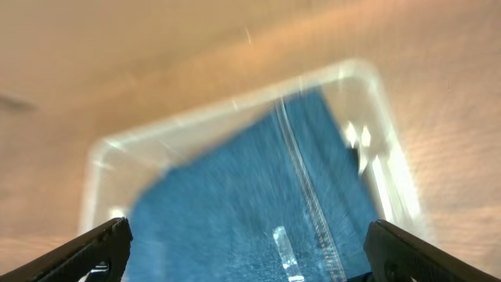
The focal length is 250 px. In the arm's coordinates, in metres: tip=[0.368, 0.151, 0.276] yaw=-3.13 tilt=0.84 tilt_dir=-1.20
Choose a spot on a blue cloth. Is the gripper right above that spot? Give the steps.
Blue cloth: pixel (275, 179)
Where the gripper would land: (310, 232)
Error right in the image ~ -0.031 m
Error up in the image ~ 0.050 m
Image right, in the arm's axes = (cos(yaw), sin(yaw)) = (cos(-3.13), sin(-3.13)) = (-1.000, -0.012)
Image up, in the arm's axes = (-sin(yaw), cos(yaw)) = (0.012, -1.000)
Move = error right * image right + error up * image up = -0.031 * (-1.000, -0.012) + 0.050 * (0.012, -1.000) = (0.032, -0.050) m
Goal = tip + move = (0.368, 0.151) + (0.032, -0.050) = (0.400, 0.101) m
Distance to move = sqrt(0.032**2 + (-0.050)**2) = 0.059 m
Lined up (within 0.02 m)? 0.059 >= 0.02, so no
